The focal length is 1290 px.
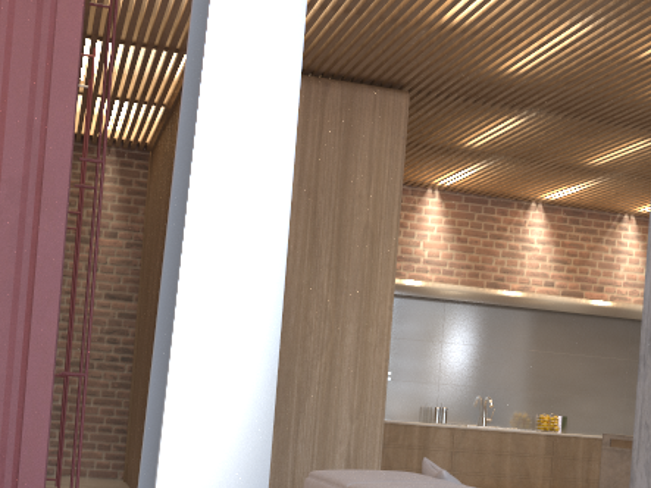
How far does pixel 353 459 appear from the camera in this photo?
28.9 feet

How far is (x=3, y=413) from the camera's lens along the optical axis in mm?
4725

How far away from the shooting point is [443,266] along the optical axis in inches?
522

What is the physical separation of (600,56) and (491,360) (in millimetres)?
5284

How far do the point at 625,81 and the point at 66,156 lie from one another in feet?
15.7

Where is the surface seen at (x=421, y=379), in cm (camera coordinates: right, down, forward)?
(94, 134, 1264)

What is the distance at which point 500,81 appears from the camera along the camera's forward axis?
8.88 meters

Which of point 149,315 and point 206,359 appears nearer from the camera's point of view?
point 206,359

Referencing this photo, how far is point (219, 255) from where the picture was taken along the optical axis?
964 millimetres

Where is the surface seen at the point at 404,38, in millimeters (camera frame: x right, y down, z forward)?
(497, -1253, 8123)

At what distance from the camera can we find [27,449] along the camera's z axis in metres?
4.71

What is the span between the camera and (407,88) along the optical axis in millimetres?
9339

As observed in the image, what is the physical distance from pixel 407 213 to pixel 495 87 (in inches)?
166

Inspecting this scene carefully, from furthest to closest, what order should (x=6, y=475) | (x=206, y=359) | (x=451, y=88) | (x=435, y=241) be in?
(x=435, y=241) → (x=451, y=88) → (x=6, y=475) → (x=206, y=359)

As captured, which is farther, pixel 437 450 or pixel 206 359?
pixel 437 450

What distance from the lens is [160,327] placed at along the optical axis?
1.00 metres

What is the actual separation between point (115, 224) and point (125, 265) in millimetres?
399

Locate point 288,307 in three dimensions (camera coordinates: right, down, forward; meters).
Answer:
(-0.25, 0.44, 8.83)

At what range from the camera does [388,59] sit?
28.4ft

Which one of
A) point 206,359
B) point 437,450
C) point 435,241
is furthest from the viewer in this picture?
point 435,241

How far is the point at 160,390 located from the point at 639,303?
1317cm

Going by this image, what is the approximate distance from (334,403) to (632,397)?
17.5ft

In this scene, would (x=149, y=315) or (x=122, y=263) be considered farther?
(x=122, y=263)
